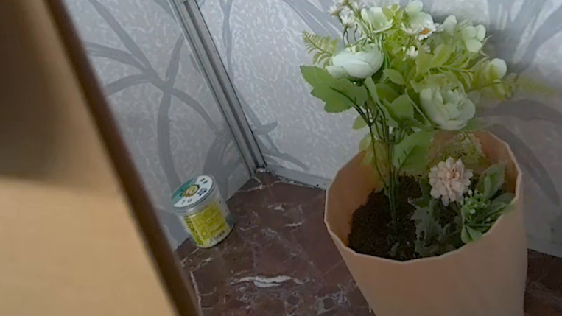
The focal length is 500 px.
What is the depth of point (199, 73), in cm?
95.9
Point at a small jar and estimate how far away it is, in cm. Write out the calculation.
Pixel: (202, 213)
Opposite edges: (186, 180), (220, 242)
Apparent size = √((220 - 186)² + (242 - 180)²) = 71 px
Real size ≈ 11.4 cm
Distance from the camera = focal length × real size / apparent size = 500 × 11.4 / 71 = 80.3 cm
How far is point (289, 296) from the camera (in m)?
0.691
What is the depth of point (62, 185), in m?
0.074
